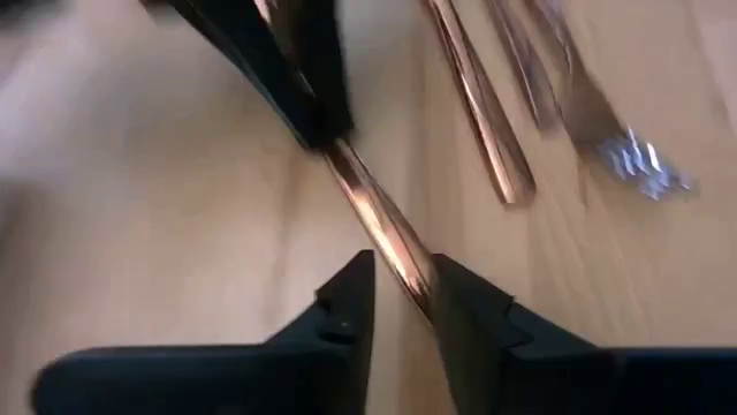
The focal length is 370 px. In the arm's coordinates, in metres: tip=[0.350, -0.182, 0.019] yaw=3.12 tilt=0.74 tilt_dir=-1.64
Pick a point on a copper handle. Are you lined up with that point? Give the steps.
Copper handle: at (380, 225)
Where the gripper would land, going straight down: (397, 291)
Offset right in the picture: about -0.006 m
Offset up in the picture: about 0.025 m
Picture right, in the arm's axes = (cos(yaw), sin(yaw)) = (cos(3.12), sin(3.12)) = (-1.000, 0.022)
Picture up, in the arm's axes = (-sin(yaw), cos(yaw)) = (-0.022, -1.000)
Move = offset right * picture right + offset up * picture up = -0.006 * (-1.000, 0.022) + 0.025 * (-0.022, -1.000) = (0.005, -0.025) m
Target = tip + move = (0.350, -0.182) + (0.005, -0.025) = (0.355, -0.207) m
Distance to move = sqrt(0.005^2 + (-0.025)^2) = 0.025 m
Lined up (within 0.02 m)? 0.025 >= 0.02, so no
